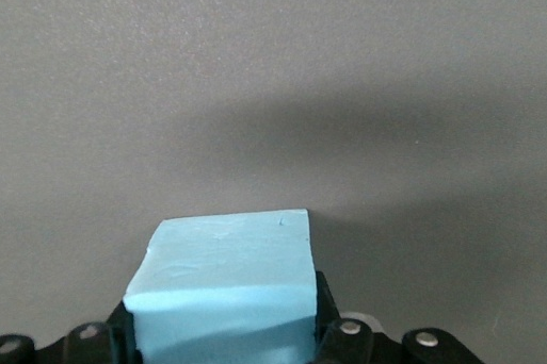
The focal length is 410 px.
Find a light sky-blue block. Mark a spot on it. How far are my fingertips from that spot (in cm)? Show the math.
Where the fingertips would meet: at (233, 309), depth ~ 16.4 cm
Light sky-blue block: at (221, 292), depth ~ 12.3 cm
Forward = object depth - fingertip depth = 12.3 - 16.4 = -4.1 cm
Right of the fingertips ~ -0.1 cm
Down from the fingertips ~ -2.1 cm
Straight-line distance = sqrt(forward**2 + right**2 + down**2) = sqrt((-4.1)**2 + (-0.1)**2 + (-2.1)**2) = 4.6 cm
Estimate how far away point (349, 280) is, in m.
0.177
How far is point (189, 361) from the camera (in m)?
0.127
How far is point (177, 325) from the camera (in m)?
0.124
